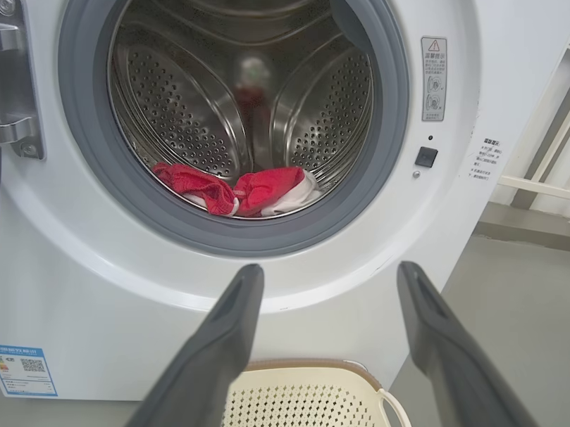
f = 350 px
camera to point x=410, y=58 longer than camera to the drum seen at x=189, y=91?
Nope
What's the camera depth reading for point x=521, y=281 in centimeters? Tell me briefly.
The camera sees point x=521, y=281 at a depth of 101.5 cm.
Point x=380, y=228 vs point x=356, y=363, which is nearer the lens? Tell me briefly.
Of point x=380, y=228 and point x=356, y=363, the lower depth value goes to point x=380, y=228.
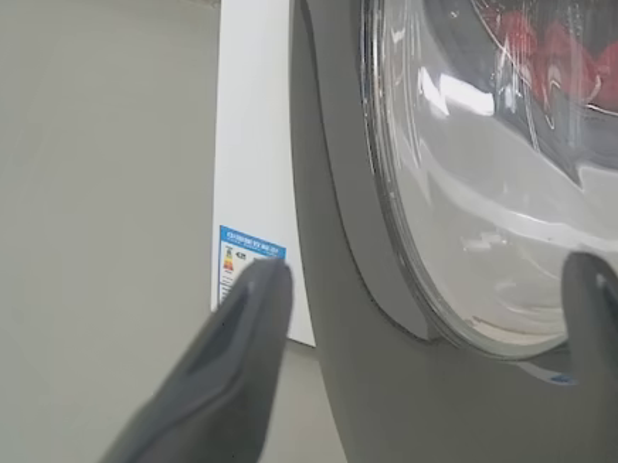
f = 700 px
camera to point x=129, y=29 longer than camera to point x=121, y=225?
Yep
What's the camera depth reading for point x=65, y=307 in centimeters? Tell me briefly.
The camera sees point x=65, y=307 at a depth of 73.6 cm.
Point x=133, y=16 vs point x=183, y=108, which is nearer the lens? Tell me briefly.
Of point x=133, y=16 and point x=183, y=108, the lower depth value goes to point x=183, y=108.
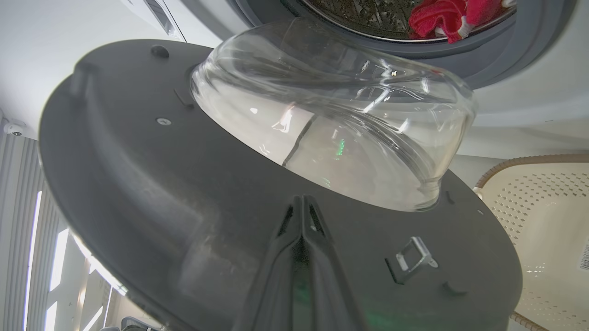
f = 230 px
camera to point x=528, y=231 longer than camera to point x=482, y=31?
Yep
What's the camera depth reading for the clothes seen at x=441, y=16 in centimeters? Tell me briefly.
The camera sees the clothes seen at x=441, y=16 at a depth of 31.8 cm.
Point x=496, y=32 vs point x=539, y=279, which is nearer the lens? Tell me briefly.
Of point x=496, y=32 and point x=539, y=279, the lower depth value goes to point x=496, y=32.
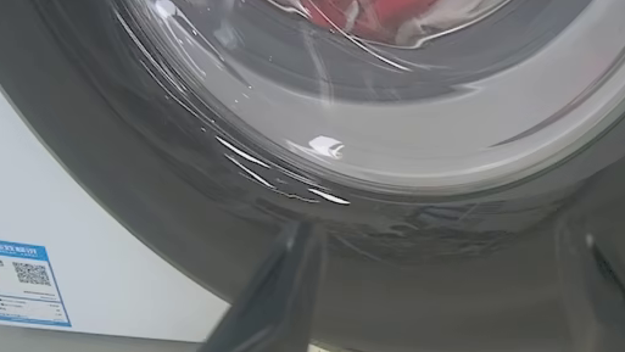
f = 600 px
camera to point x=55, y=299 longer than camera to point x=32, y=173?
Yep
What's the camera depth reading for point x=37, y=307 in centimeters? Tell me briefly.
The camera sees point x=37, y=307 at a depth of 57.7 cm.
Point x=82, y=348 vs point x=16, y=157, which is nearer the lens? Tell me briefly.
Of point x=82, y=348 and point x=16, y=157, the lower depth value goes to point x=16, y=157.
